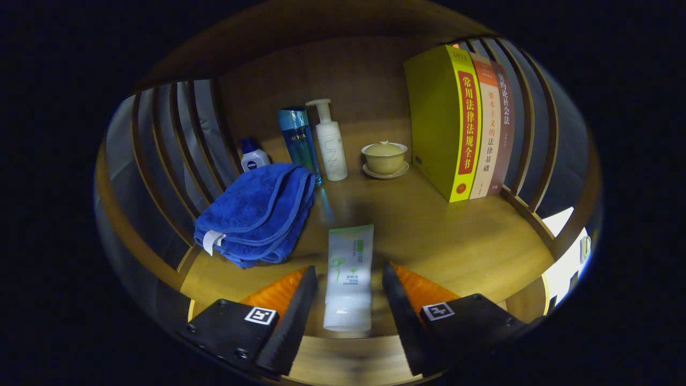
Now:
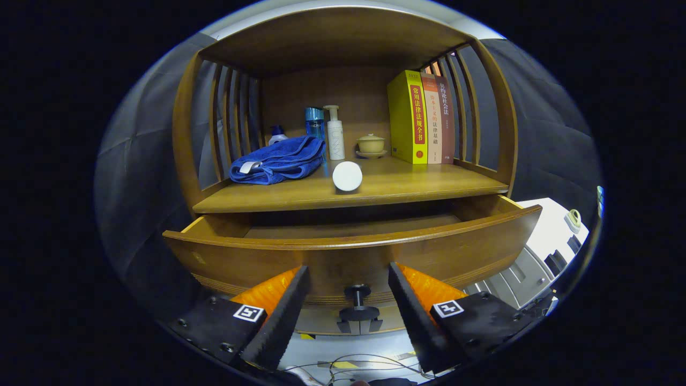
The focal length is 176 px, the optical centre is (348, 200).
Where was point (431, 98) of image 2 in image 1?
[489, 96]
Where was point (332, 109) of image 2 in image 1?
[320, 105]
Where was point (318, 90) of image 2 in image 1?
[296, 77]
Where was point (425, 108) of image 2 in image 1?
[480, 113]
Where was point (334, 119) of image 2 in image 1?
[326, 120]
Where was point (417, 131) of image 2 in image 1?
[465, 153]
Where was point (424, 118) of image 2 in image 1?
[477, 132]
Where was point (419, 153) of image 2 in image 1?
[461, 187]
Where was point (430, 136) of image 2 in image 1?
[480, 160]
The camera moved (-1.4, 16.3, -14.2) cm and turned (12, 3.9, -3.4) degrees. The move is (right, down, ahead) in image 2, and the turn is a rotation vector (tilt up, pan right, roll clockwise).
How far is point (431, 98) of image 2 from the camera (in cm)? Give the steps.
Same point in image 1: (489, 96)
Lens distortion: too large to triangulate
Depth ≈ 31.2 cm
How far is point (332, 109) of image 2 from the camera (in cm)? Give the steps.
Same point in image 1: (320, 105)
Lens distortion: too large to triangulate
Depth ≈ 44.2 cm
